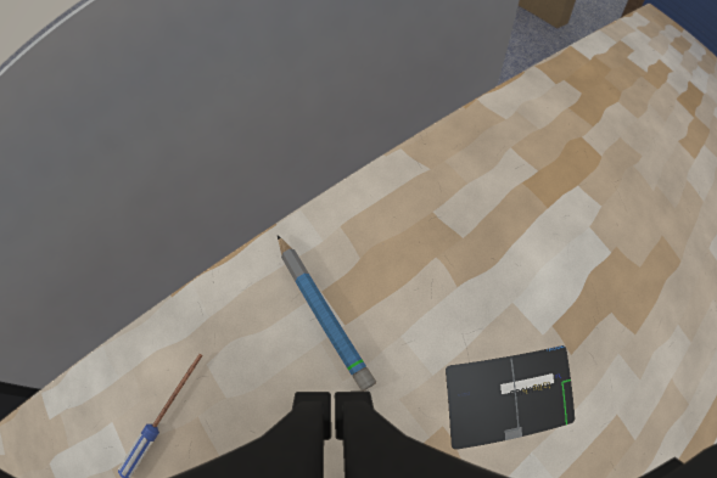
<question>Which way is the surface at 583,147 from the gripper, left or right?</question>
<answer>right</answer>
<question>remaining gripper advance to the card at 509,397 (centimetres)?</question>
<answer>8.3 cm</answer>
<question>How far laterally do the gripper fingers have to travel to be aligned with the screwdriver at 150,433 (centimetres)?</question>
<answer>left by 12.3 cm</answer>
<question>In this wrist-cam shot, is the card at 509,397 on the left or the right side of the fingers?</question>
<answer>right</answer>
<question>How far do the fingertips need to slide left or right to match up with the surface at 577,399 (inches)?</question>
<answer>right by 6.3 in</answer>
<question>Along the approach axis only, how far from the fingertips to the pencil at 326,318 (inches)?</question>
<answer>4.6 in</answer>
